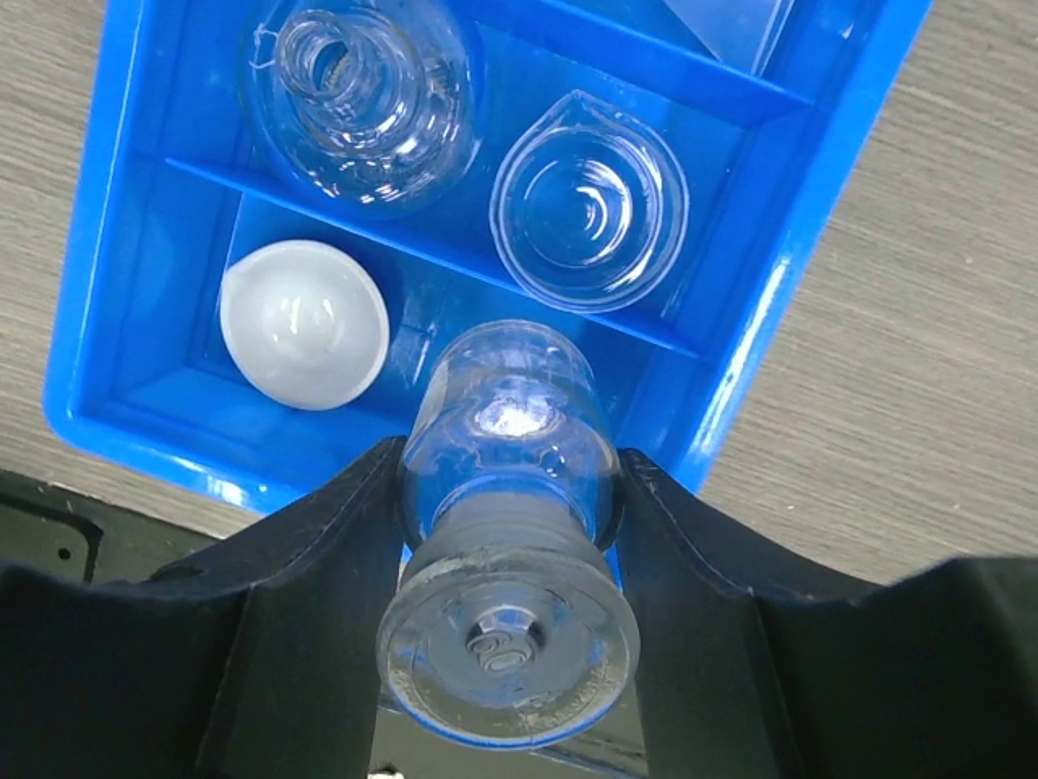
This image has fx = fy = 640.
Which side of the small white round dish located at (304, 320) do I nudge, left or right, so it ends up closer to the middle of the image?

left

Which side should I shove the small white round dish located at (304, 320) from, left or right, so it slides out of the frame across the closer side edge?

right

